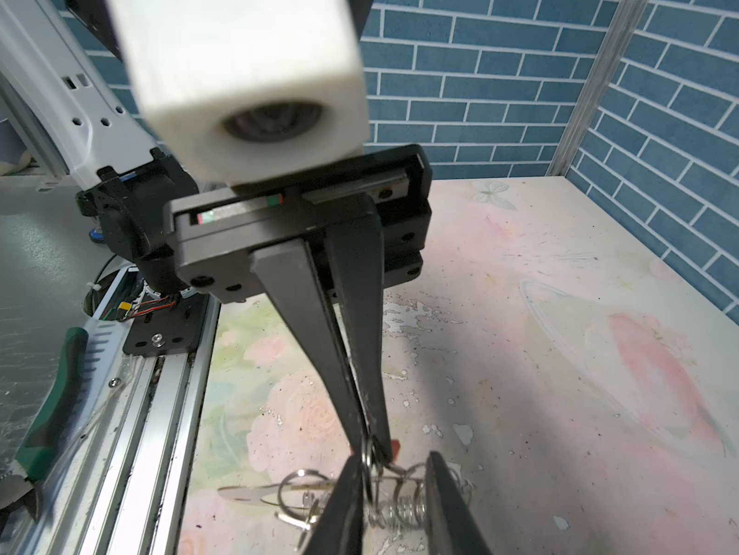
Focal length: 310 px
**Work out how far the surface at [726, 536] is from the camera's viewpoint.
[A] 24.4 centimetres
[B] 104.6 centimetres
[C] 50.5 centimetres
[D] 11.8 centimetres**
[A] 24.4 centimetres

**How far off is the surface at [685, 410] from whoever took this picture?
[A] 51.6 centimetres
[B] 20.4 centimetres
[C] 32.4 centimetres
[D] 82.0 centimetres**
[C] 32.4 centimetres

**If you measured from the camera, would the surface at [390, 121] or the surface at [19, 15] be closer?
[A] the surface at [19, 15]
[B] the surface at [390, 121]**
[A] the surface at [19, 15]

